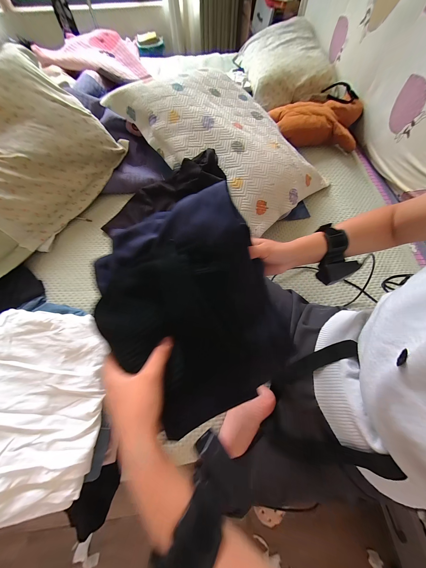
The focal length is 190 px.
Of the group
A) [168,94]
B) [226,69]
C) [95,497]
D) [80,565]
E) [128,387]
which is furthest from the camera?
[226,69]

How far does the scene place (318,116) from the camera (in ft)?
2.419

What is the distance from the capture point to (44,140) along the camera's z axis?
531 mm

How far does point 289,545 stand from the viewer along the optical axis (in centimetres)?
67.3

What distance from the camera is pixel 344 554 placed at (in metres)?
0.662

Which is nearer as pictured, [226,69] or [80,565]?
[80,565]

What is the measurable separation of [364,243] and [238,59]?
4.947 ft

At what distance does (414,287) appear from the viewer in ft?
0.698

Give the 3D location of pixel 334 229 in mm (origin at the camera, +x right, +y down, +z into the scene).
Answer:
(211, -94, 322)

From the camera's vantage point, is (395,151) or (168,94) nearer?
(168,94)

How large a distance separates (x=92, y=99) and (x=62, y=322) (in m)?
0.862

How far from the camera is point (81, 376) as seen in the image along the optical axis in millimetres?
352

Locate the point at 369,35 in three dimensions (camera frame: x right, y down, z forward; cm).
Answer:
(63.5, -100.8, 75.5)

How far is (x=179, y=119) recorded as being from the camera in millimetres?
572

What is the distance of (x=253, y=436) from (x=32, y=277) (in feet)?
2.408

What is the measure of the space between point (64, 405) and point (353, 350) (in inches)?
20.40

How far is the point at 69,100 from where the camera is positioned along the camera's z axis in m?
0.576

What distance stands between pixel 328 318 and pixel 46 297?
0.748 meters

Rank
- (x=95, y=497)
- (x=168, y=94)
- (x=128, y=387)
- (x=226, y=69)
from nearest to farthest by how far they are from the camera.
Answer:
1. (x=128, y=387)
2. (x=95, y=497)
3. (x=168, y=94)
4. (x=226, y=69)

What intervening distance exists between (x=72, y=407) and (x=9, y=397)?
0.099 metres

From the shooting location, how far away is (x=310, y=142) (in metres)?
0.778

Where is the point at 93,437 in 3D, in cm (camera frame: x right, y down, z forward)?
(-21.0, 26.9, 32.7)

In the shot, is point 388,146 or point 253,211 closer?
point 253,211
